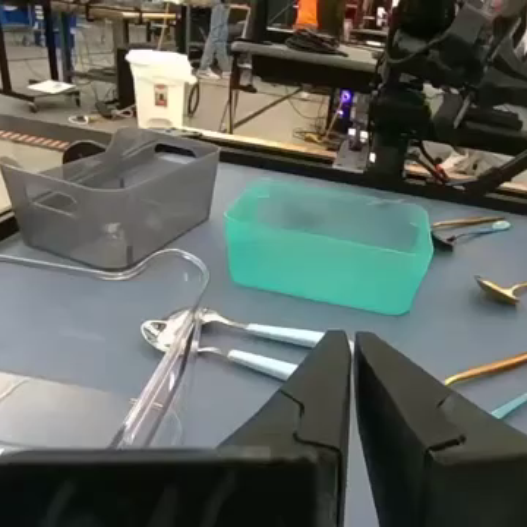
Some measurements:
Check whether the teal bin at pixel x=327, y=252 sits less than 9 inches away from the jaw tips. (Y/N)
Answer: N
Check whether the grey bin at pixel x=114, y=198 sits less than 8 inches away from the jaw tips. (Y/N)
Answer: N
